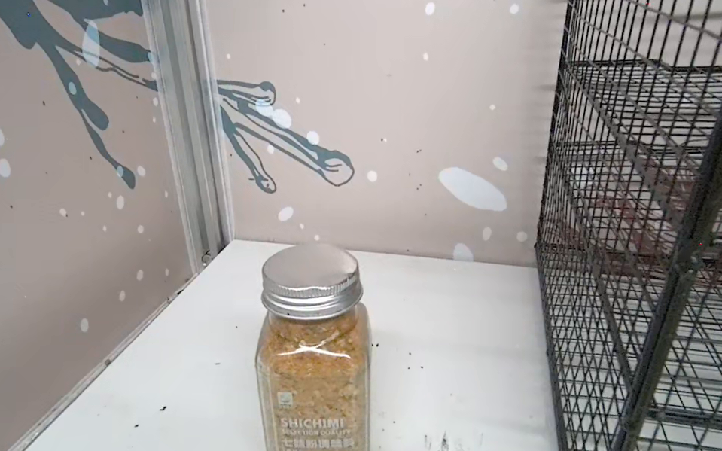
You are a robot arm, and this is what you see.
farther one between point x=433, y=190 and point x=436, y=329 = point x=433, y=190
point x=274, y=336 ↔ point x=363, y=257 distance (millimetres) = 274
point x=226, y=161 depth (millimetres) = 539
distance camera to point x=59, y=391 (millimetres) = 365
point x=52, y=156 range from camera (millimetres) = 363
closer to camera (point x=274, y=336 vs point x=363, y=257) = point x=274, y=336
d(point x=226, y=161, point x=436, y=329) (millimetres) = 289
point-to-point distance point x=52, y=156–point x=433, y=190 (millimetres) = 328
